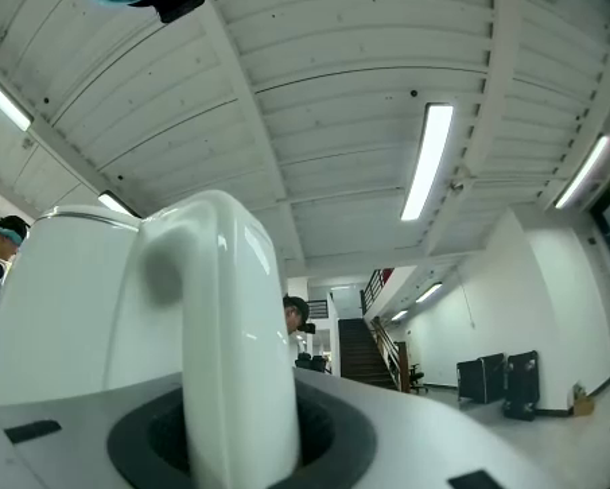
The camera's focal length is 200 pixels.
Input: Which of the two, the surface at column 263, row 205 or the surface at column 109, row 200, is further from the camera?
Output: The surface at column 263, row 205.
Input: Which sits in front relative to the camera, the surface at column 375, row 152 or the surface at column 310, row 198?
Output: The surface at column 375, row 152.
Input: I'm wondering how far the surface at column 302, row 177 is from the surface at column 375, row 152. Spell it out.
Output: Two feet.
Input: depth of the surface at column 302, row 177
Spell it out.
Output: Six feet.
